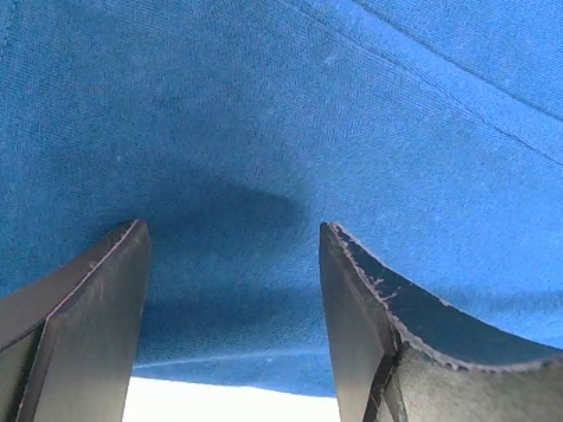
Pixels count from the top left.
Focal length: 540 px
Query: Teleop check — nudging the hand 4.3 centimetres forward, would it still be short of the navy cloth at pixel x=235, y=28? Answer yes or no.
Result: No.
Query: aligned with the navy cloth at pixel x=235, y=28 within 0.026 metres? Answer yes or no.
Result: No.
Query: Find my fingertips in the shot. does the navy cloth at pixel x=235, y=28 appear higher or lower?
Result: Higher.
